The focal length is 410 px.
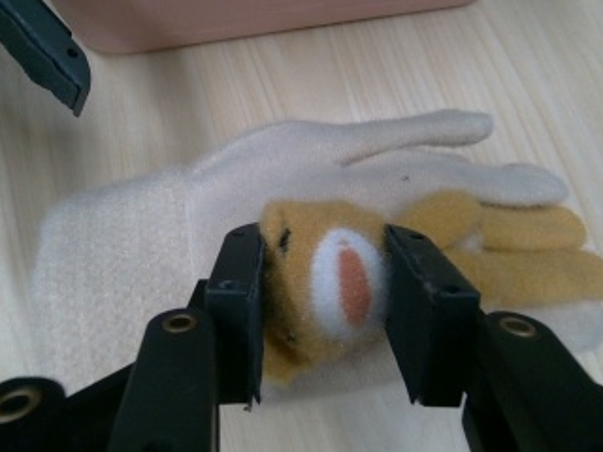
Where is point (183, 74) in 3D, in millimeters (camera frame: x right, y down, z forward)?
(-63, -82, 216)

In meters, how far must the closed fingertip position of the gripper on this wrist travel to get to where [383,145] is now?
0.040

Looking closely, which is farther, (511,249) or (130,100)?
(130,100)

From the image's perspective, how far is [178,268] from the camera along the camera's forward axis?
0.322 ft

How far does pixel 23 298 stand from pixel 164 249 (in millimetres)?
124

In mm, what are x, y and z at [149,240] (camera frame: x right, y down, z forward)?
(-38, 4, 101)

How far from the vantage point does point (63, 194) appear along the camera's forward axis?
192mm

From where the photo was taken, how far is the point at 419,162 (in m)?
0.115

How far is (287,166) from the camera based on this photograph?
0.112 metres

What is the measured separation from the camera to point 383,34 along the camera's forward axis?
0.785 feet

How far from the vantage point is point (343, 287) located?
3.13 inches

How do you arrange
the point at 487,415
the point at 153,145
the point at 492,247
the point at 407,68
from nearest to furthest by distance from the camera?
1. the point at 487,415
2. the point at 492,247
3. the point at 153,145
4. the point at 407,68

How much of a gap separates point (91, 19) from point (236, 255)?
16.7 cm

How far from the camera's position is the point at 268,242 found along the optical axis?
0.287 ft

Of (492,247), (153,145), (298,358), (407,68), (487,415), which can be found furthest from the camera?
(407,68)

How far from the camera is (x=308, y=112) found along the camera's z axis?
8.69 inches

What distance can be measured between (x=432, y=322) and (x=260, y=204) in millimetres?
52

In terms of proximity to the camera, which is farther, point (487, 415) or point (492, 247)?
point (492, 247)

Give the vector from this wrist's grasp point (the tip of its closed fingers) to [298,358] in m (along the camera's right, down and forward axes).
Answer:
(-0.004, 0.019, -0.026)

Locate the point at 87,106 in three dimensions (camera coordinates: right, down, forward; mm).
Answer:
(-111, -62, 205)

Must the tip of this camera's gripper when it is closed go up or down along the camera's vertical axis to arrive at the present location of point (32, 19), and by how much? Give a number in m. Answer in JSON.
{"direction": "up", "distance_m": 0.066}

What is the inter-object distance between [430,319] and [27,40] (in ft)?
0.418

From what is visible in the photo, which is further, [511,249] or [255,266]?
[511,249]

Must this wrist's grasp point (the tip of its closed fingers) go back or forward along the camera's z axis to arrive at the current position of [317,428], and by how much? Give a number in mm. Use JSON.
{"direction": "forward", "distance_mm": 70}

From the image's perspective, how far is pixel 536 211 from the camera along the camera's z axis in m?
0.126

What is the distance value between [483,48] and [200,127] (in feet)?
0.566

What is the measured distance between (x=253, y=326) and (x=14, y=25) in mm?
109
